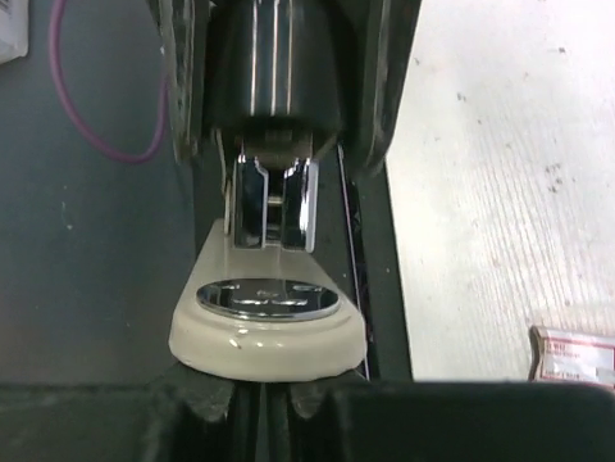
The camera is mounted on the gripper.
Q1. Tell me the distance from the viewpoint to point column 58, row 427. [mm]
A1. About 31 mm.

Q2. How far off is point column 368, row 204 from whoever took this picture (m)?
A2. 0.408 m from the camera.

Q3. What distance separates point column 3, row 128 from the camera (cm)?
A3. I'd say 54.2 cm.

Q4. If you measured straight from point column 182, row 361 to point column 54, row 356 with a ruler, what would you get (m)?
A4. The distance is about 0.421 m.

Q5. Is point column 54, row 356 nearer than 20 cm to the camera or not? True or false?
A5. False.

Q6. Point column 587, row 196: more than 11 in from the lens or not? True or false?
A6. True.

